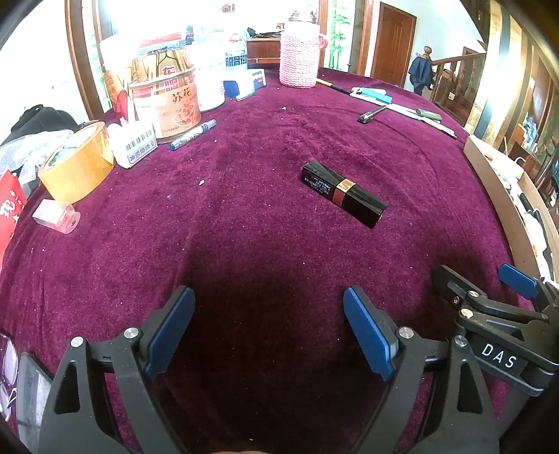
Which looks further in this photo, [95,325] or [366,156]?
[366,156]

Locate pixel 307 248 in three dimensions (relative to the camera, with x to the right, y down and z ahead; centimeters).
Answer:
(2.5, 1.2, 13.8)

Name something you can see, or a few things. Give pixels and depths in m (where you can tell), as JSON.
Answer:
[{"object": "blue marker", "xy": [193, 134], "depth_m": 0.221}, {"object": "round tin", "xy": [168, 105], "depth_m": 0.189}, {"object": "tape roll", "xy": [75, 164]}, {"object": "small white box", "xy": [135, 147], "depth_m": 0.190}, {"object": "clear sharpener", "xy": [56, 217]}, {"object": "gold band", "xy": [341, 192]}]

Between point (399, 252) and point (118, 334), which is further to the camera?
point (399, 252)

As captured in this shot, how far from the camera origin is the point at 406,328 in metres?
0.069

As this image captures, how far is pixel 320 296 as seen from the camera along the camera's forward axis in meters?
0.118

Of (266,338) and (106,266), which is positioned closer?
(266,338)

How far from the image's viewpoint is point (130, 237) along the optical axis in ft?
0.463

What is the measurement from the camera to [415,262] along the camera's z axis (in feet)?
0.426

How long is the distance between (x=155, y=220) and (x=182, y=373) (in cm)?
11.2

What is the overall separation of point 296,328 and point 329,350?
0.073ft

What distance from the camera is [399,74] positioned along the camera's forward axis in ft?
10.441

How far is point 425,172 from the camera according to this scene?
202 mm

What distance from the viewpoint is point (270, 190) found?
170mm

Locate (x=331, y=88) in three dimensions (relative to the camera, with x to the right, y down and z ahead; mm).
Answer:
(135, -302, 379)

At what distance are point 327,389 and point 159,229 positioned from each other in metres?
0.151

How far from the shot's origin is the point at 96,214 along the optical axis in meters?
0.155
